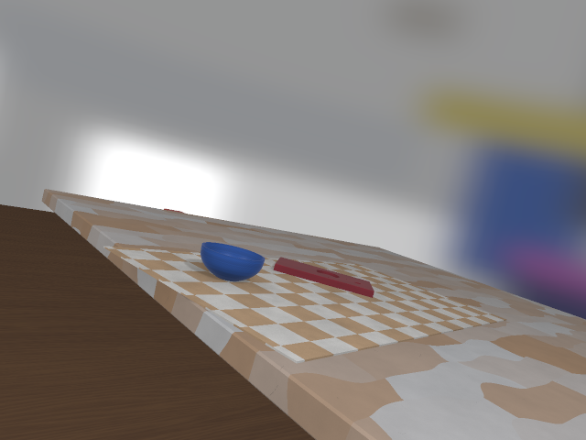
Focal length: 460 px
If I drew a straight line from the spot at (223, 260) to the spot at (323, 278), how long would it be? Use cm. 21.5
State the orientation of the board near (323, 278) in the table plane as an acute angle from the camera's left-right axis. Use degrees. 5
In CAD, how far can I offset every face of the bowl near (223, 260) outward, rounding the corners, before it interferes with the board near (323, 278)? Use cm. 10.1
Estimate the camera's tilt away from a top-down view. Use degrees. 86
